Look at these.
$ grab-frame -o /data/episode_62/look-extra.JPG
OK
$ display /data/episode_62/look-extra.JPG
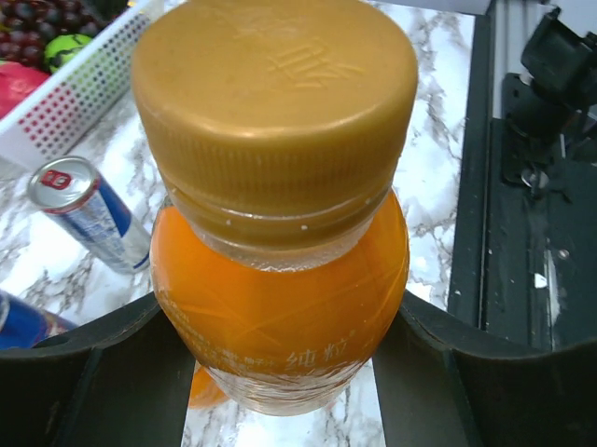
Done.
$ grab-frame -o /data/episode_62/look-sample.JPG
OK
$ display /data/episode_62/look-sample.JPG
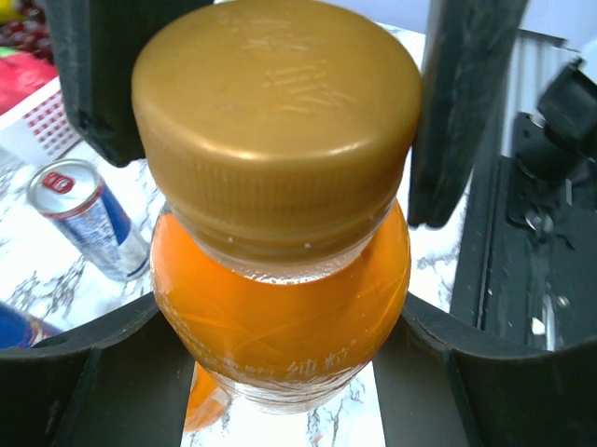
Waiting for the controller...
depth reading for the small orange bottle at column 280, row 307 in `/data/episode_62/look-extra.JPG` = 6.7 cm
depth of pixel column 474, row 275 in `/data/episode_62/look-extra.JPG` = 38.8 cm
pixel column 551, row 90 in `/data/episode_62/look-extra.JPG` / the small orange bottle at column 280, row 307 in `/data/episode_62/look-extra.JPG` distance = 45.4 cm
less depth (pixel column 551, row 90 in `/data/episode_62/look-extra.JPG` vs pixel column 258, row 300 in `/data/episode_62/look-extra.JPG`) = Pixel column 258, row 300 in `/data/episode_62/look-extra.JPG`
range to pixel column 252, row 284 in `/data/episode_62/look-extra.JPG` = 6.6 cm
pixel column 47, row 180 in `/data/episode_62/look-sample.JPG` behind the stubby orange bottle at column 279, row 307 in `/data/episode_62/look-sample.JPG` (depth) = 20.4 cm
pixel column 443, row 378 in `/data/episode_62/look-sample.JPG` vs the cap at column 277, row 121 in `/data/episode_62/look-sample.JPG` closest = The cap at column 277, row 121 in `/data/episode_62/look-sample.JPG`
